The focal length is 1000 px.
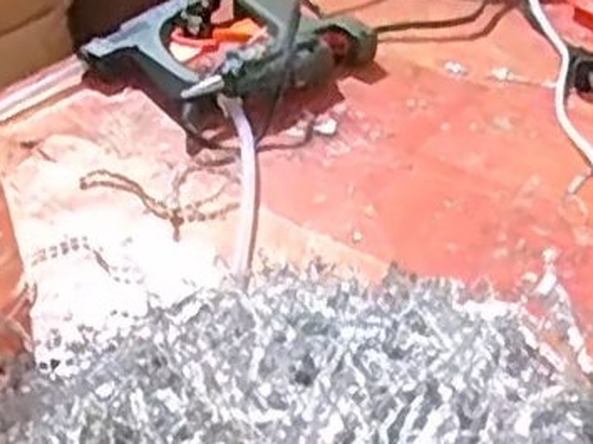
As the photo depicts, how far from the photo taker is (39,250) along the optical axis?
1.629ft

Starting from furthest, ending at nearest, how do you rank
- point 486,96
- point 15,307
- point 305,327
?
1. point 486,96
2. point 15,307
3. point 305,327

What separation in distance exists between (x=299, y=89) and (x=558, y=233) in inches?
7.41

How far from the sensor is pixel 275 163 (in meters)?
0.556

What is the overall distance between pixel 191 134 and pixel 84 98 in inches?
3.87

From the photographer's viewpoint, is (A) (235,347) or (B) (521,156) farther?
(B) (521,156)

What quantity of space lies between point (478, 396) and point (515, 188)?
20.8 cm

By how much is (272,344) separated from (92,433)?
70 mm

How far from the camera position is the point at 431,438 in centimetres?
31.4

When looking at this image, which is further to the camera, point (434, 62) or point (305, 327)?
point (434, 62)

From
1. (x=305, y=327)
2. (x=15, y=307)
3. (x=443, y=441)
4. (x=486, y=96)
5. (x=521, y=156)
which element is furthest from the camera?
(x=486, y=96)

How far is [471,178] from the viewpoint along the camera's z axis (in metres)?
0.537

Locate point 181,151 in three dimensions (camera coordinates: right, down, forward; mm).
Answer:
(-66, -40, 576)

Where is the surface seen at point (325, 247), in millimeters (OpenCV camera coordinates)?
(14, 13, 492)

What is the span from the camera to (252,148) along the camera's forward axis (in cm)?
56.3

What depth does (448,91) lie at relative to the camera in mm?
618

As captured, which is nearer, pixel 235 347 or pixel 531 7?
pixel 235 347

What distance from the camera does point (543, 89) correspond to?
0.606 meters

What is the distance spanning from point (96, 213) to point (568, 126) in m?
0.267

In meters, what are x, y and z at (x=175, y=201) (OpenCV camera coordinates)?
(-0.064, -0.010, 0.529)

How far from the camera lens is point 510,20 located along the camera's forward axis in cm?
68.5

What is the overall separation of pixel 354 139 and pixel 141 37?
0.554 ft

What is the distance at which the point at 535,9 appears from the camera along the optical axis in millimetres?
683
